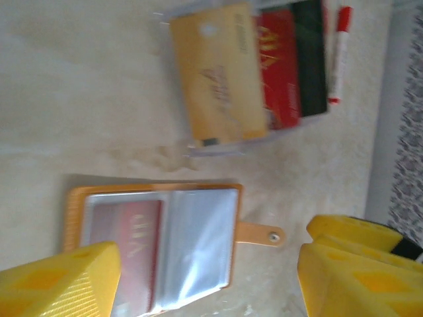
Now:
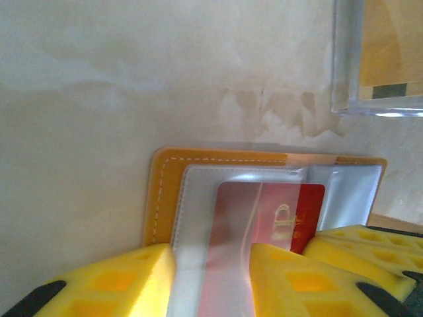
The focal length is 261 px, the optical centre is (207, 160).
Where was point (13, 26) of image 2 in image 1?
out of view
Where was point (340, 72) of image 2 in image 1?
[182, 132]
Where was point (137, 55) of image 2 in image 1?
[43, 137]
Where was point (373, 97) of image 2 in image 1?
[205, 145]
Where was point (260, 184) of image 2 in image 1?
[131, 202]
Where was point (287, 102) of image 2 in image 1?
[146, 152]
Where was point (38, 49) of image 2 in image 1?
out of view
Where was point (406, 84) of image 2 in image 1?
[217, 138]
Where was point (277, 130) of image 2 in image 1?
[142, 169]
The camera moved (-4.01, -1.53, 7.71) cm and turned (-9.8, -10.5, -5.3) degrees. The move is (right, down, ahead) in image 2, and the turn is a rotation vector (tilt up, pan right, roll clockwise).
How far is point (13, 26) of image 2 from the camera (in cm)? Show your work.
Match in image 1: out of view, so can't triangulate
Depth by eye ~ 5.5 cm
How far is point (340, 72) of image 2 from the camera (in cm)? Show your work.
Match in image 1: (182, 132)
Lens distortion: small
With the camera's turn undone = (182, 132) rotated by (9.8, 10.5, 5.3) degrees = (235, 85)
Disparity in x = 235 - 340 = -105 px
Pixels from centre = 235 - 207 = 28 px
Depth = (focal length * move right - pixels from centre * move ahead) / disparity = (261 * (-4.01) - 28 * 7.71) / (-105) = (-1046.61 - 215.88) / (-105) = -1262.49 / (-105) = 12.0 cm
